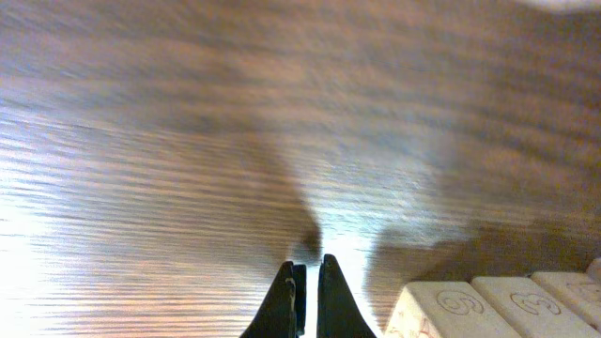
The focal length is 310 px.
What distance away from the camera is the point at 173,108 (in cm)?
7.5

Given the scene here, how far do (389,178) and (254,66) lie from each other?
52mm

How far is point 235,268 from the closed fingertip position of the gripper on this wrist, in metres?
0.02

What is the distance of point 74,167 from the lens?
2.97 inches

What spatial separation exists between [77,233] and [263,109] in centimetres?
6.1

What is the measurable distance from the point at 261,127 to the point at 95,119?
40 millimetres

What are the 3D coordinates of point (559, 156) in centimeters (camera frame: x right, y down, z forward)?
(9.1, -0.5, 10.6)

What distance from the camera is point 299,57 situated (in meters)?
0.08

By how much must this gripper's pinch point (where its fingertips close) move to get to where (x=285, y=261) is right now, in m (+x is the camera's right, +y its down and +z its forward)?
(-0.004, -0.004, 0.002)

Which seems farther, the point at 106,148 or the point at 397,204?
the point at 397,204

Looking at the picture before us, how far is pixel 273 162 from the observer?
0.09 m

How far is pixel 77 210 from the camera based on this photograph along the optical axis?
8.0 cm

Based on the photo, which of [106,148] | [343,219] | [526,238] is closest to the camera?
[106,148]

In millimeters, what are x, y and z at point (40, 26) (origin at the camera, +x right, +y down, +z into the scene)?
(-55, -30, 63)

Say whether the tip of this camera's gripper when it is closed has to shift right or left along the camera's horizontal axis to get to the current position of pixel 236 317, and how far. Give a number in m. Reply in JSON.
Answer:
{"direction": "left", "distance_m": 0.021}

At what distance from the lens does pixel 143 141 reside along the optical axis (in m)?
0.08

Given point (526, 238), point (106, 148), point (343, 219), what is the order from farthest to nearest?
1. point (526, 238)
2. point (343, 219)
3. point (106, 148)

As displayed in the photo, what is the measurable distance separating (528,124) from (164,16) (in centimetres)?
11.0

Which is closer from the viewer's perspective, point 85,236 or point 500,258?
point 85,236

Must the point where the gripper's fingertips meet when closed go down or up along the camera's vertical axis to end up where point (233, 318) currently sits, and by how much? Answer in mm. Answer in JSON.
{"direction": "down", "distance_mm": 18}

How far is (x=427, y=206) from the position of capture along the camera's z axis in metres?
0.10

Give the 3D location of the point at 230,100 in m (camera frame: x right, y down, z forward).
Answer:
(-0.018, -0.017, 0.077)

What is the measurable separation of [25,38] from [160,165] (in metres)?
0.04

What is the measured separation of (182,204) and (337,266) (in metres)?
0.05

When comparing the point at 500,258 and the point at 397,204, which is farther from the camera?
the point at 500,258

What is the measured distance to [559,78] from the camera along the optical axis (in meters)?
0.09

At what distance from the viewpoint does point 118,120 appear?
73 mm
